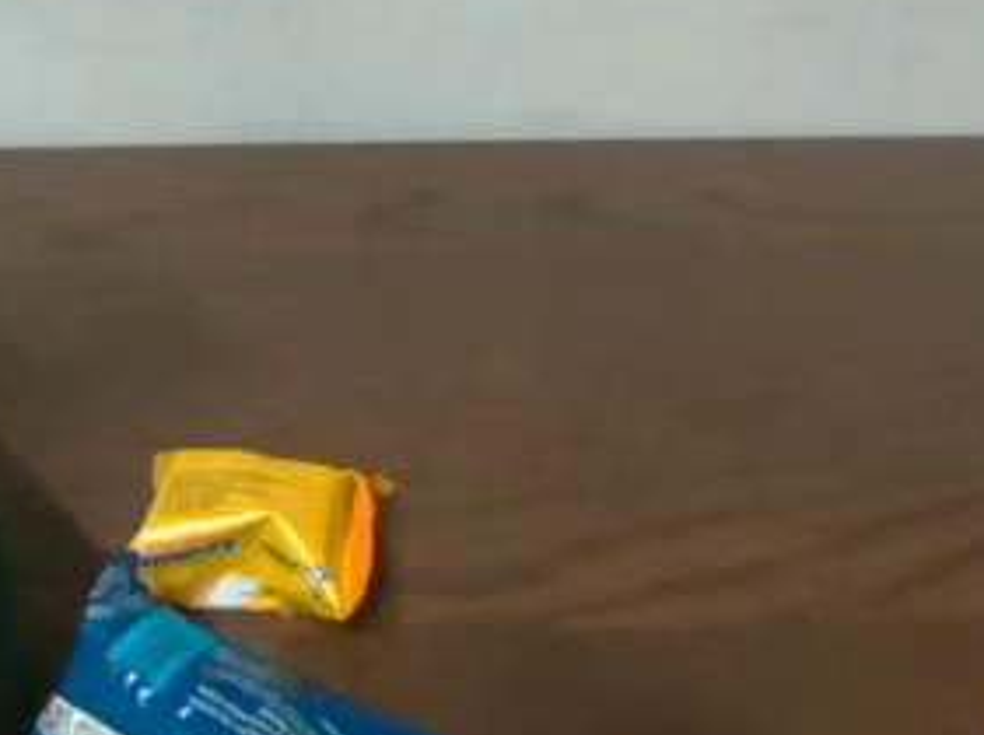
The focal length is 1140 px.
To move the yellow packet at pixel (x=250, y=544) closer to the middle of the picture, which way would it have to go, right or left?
Right
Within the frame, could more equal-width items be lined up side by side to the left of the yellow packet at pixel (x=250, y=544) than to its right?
No
